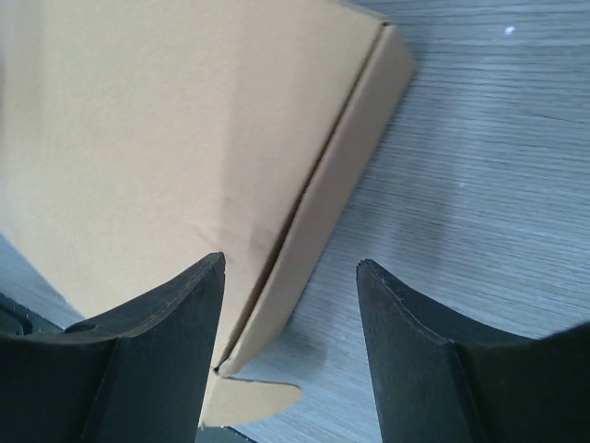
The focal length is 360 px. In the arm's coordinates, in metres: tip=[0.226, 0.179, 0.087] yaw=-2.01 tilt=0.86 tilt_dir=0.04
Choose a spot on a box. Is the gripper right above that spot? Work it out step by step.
Box: pixel (177, 131)
Where the gripper would land: (351, 237)
Error right in the image ≈ -0.070 m
Error up in the image ≈ 0.058 m
Image right, in the arm's axes = (cos(yaw), sin(yaw)) = (cos(-2.01), sin(-2.01)) = (-0.425, -0.905)
Image up, in the arm's axes = (-sin(yaw), cos(yaw)) = (0.905, -0.425)
Move = error right × image right + error up × image up = -0.070 × (-0.425, -0.905) + 0.058 × (0.905, -0.425) = (0.082, 0.039) m
Goal = tip + move = (0.226, 0.179) + (0.082, 0.039) = (0.308, 0.218) m
Distance to move = √(0.082² + 0.039²) = 0.091 m
Lined up (within 0.02 m)? 0.091 ≥ 0.02, so no
